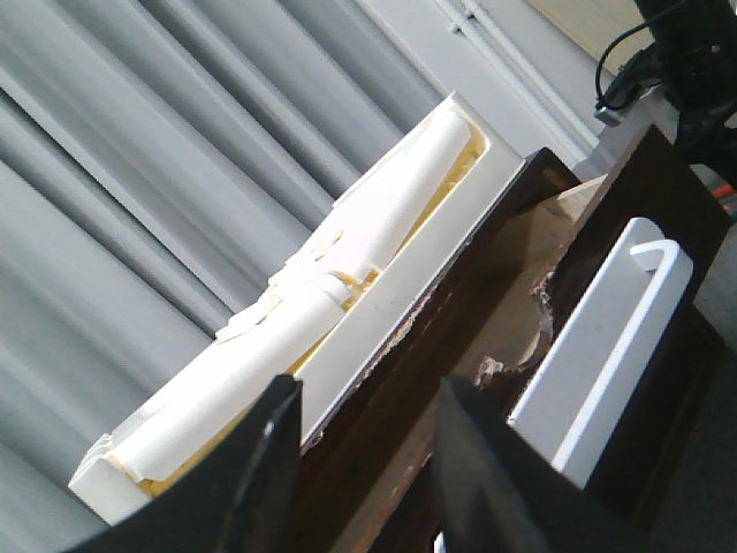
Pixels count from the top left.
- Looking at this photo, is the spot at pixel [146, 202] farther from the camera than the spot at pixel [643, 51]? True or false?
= True
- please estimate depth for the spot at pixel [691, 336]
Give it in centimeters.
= 41
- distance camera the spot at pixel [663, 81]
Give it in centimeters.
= 49
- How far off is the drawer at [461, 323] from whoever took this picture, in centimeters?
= 47
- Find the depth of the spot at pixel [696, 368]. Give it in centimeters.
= 40
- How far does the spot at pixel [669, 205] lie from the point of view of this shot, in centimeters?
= 32
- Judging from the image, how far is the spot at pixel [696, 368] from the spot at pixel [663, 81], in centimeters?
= 24
